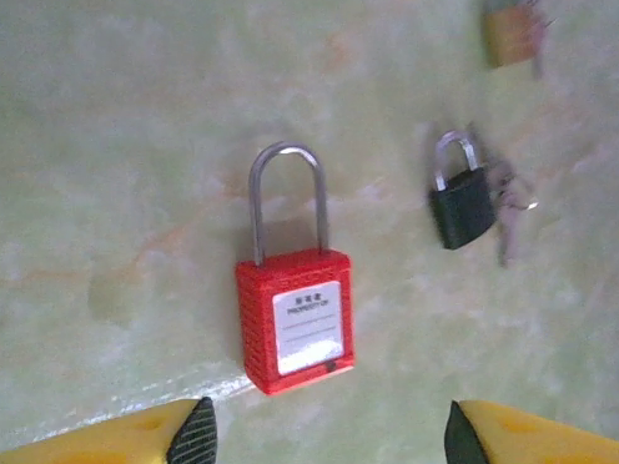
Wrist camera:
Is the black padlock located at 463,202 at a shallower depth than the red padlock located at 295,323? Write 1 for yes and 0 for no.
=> 0
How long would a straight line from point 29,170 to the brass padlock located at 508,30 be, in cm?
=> About 20.2 centimetres.
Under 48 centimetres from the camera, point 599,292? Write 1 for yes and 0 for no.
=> 1
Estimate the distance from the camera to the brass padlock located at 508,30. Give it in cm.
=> About 22.1 centimetres.
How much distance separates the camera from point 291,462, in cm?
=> About 20.6 centimetres.
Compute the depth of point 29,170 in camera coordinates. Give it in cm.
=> About 14.3 centimetres.
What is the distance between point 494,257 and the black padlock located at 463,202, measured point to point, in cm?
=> About 5.3 centimetres.
